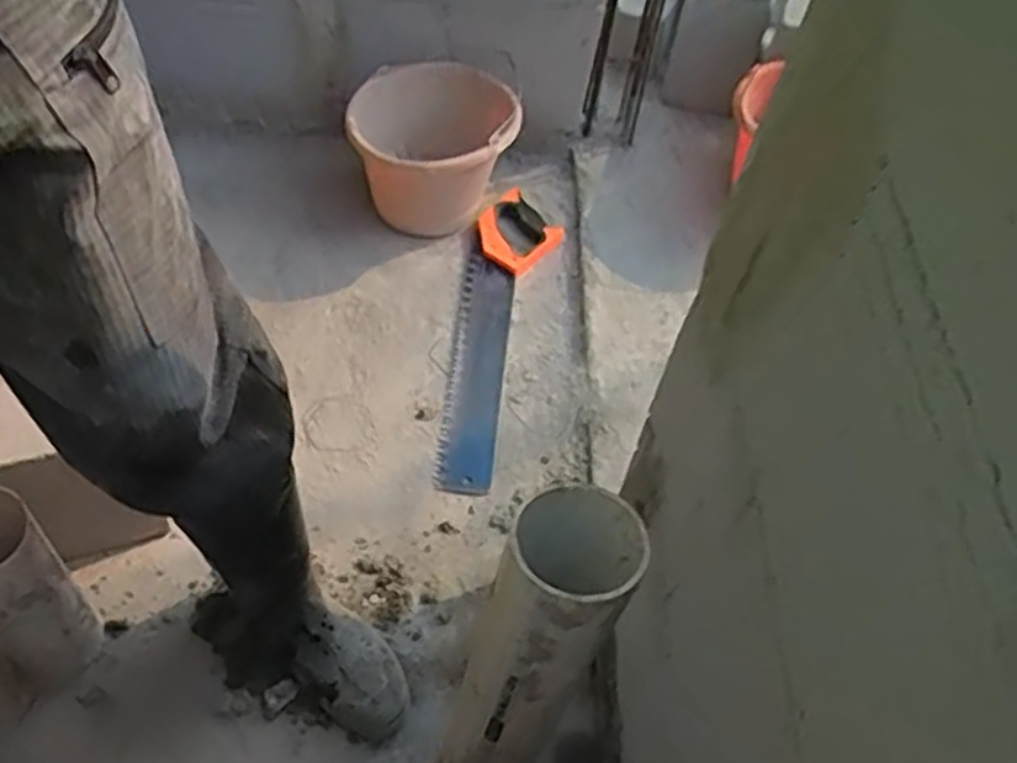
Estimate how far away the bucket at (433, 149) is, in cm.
135.8
